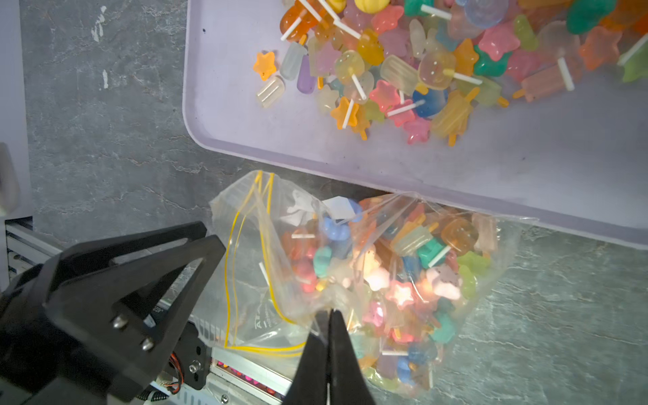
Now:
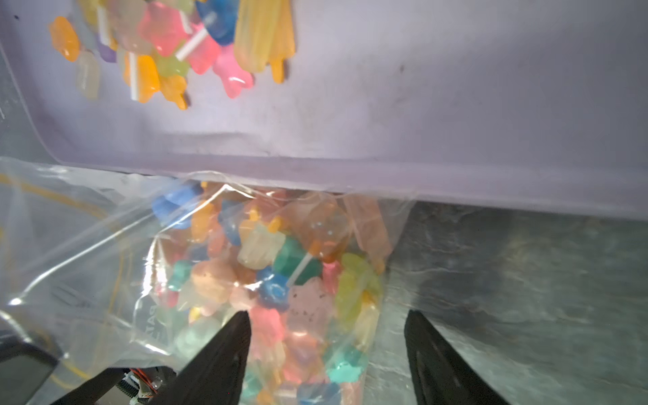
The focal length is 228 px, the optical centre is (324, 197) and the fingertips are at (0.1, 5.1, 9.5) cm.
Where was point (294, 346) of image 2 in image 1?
[417, 310]
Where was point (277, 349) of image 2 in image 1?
[400, 314]
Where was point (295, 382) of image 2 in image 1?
[405, 340]
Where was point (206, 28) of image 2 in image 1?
[415, 105]
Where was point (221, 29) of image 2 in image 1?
[424, 109]
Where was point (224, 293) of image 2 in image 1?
[370, 267]
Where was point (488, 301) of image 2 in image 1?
[542, 288]
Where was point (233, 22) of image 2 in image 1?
[436, 110]
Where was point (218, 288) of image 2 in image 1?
[373, 264]
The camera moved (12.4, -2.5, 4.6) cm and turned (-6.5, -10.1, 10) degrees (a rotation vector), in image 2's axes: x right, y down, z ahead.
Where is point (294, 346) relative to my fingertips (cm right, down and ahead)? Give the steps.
In image 1: (417, 310)
Lens distortion: small
Corrected for the turn = (417, 310) rotated by (6.5, 10.1, -10) degrees = (480, 267)
Disparity in x = 480 - 294 = 186 px
Pixels from centre = 480 - 324 = 156 px
Depth = (focal length × move right - pixels from centre × move ahead) / disparity = (228 × 12.4 - 156 × 4.6) / 186 = (2827.2 - 717.6) / 186 = 2109.6 / 186 = 11.3 cm
Right of the camera ≈ -1.5 cm
Down from the camera ≈ 6.9 cm
Offset = (right, down, depth) - fingertips = (-1.5, 6.9, 11.3) - (0.1, 5.1, 9.5) = (-1.6, 1.8, 1.8) cm
Between the fingers? no
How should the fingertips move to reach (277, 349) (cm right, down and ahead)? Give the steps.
In image 1: (400, 314)
Lens distortion: small
Corrected for the turn = (400, 314) rotated by (6.5, 10.1, -10) degrees = (461, 273)
Disparity in x = 461 - 277 = 184 px
Pixels from centre = 461 - 324 = 137 px
Depth = (focal length × move right - pixels from centre × move ahead) / disparity = (228 × 12.4 - 137 × 4.6) / 184 = (2827.2 - 630.2) / 184 = 2197 / 184 = 11.9 cm
Right of the camera ≈ -2.5 cm
Down from the camera ≈ 7.4 cm
Offset = (right, down, depth) - fingertips = (-2.5, 7.4, 11.9) - (0.1, 5.1, 9.5) = (-2.6, 2.3, 2.4) cm
Between the fingers? no
